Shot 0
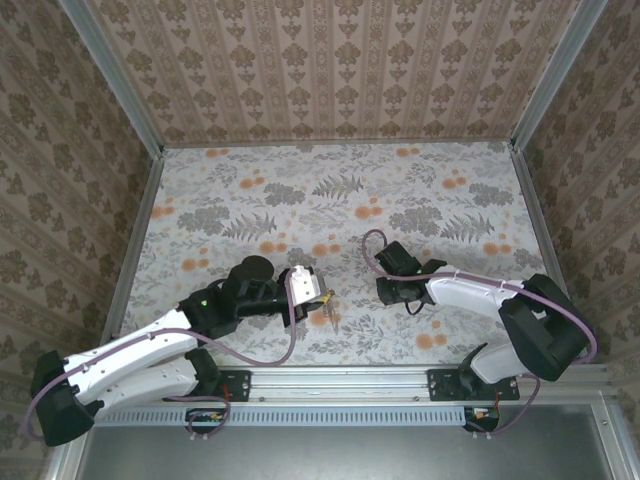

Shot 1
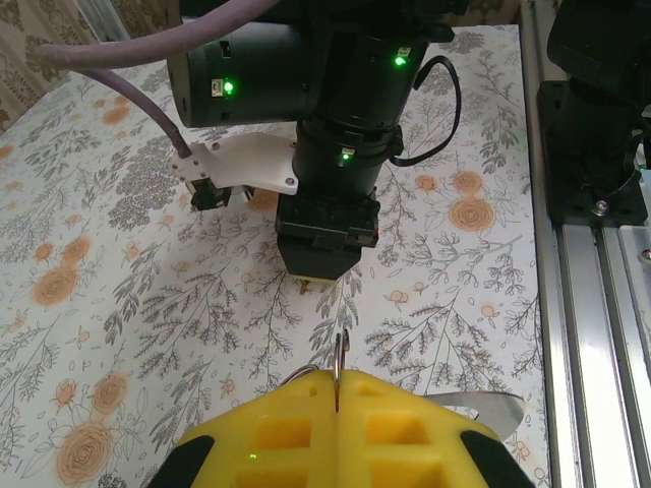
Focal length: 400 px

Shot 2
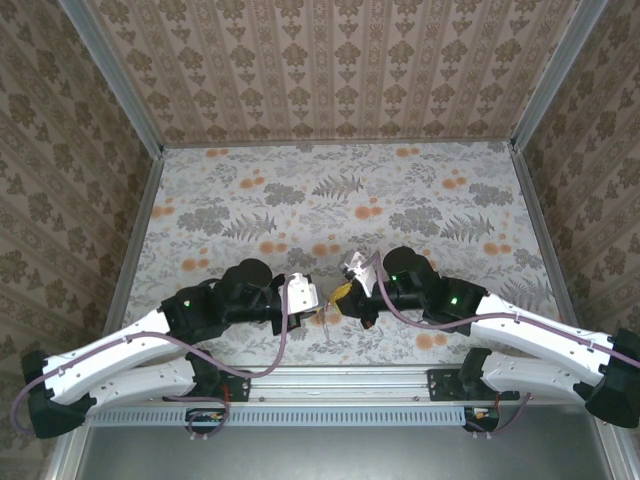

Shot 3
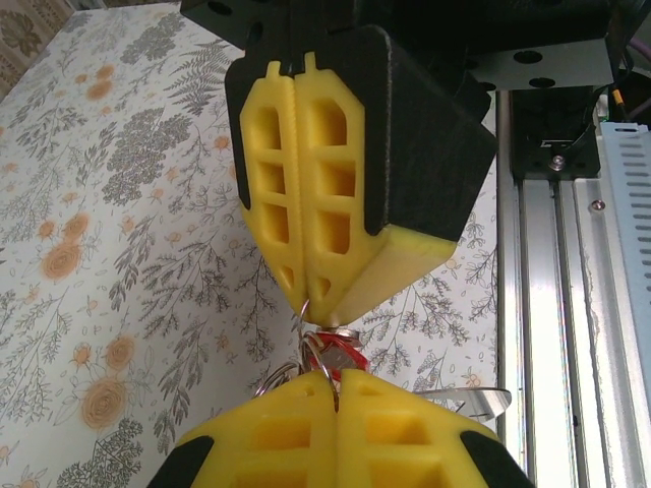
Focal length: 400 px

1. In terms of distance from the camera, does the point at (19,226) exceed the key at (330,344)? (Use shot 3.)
Yes.
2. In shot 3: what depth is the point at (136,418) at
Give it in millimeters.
318
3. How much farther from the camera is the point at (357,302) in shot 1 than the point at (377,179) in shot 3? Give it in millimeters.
244
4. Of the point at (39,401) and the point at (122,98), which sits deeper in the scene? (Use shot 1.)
point at (122,98)
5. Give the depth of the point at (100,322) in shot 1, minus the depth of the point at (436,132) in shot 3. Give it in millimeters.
264
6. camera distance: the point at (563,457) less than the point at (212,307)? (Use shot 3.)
Yes.
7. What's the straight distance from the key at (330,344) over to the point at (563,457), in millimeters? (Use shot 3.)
237
